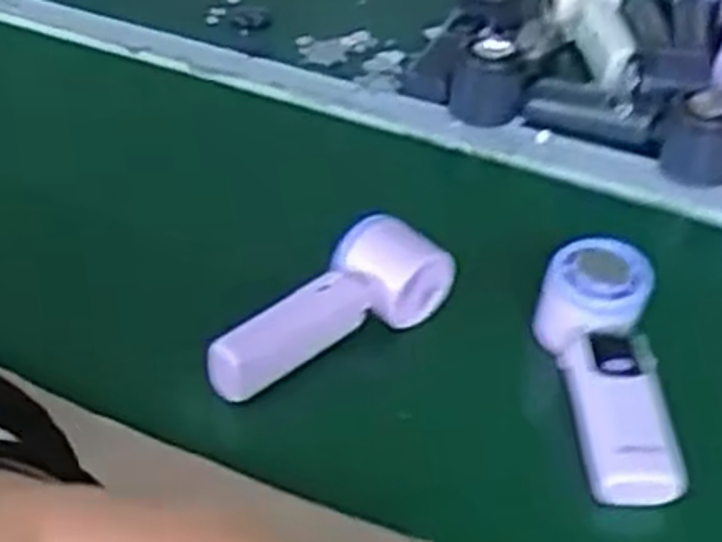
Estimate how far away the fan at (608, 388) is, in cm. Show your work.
Endpoints: (583, 237), (627, 507)
Actual size ≈ 15.7 cm
Apparent size = √((627 − 583)² + (507 − 237)²) = 274 px
Focal length ≈ 1050 px
Distance = focal length × actual size / apparent size = 1050 × 15.7 / 274 = 60.2 cm
